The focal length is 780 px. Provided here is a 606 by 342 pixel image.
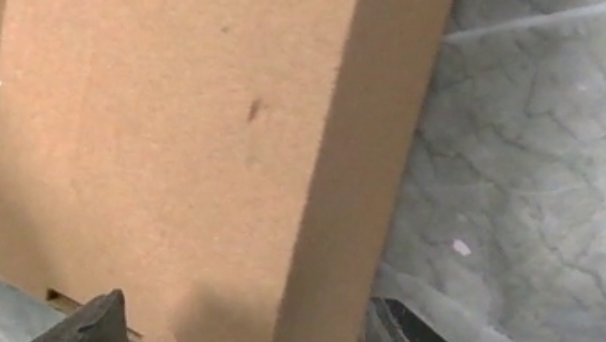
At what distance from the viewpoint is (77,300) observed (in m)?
0.172

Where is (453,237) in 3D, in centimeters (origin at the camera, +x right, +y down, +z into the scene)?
(3.5, 1.6, 18.3)

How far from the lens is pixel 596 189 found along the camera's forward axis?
167 millimetres

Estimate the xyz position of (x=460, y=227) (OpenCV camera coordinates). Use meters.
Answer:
(0.037, 0.013, 0.182)

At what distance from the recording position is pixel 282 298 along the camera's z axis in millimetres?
146

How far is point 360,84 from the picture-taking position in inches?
5.83

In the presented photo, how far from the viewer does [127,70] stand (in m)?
0.163

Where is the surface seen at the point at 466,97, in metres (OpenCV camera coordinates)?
(0.037, -0.017, 0.180)

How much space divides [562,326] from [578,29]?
6.4 cm

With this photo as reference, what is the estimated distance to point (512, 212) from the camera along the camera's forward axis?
175 millimetres

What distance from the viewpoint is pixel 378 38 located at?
0.489 ft

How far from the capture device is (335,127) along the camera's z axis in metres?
0.145

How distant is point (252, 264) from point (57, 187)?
0.178ft

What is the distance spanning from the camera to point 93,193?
0.553ft

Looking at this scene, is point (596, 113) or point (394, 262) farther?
point (394, 262)

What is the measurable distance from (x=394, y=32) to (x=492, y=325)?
72mm

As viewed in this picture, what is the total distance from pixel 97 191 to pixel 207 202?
0.098 ft

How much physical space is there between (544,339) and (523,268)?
0.017m

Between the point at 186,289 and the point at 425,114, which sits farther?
the point at 425,114

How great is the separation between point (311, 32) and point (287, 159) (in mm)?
23
